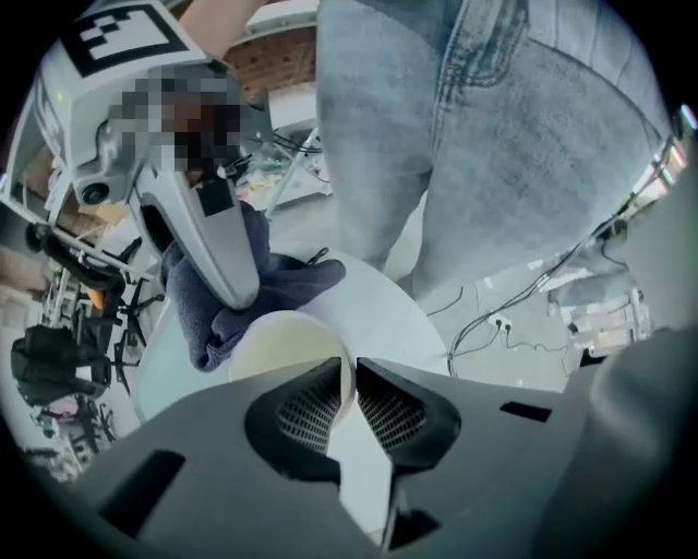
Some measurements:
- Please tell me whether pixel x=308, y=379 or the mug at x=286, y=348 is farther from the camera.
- the mug at x=286, y=348
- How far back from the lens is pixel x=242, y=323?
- 3.5 inches
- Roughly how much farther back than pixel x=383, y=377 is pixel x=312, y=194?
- 34.6 inches
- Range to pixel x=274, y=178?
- 33.2 inches
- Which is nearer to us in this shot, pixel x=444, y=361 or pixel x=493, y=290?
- pixel x=444, y=361
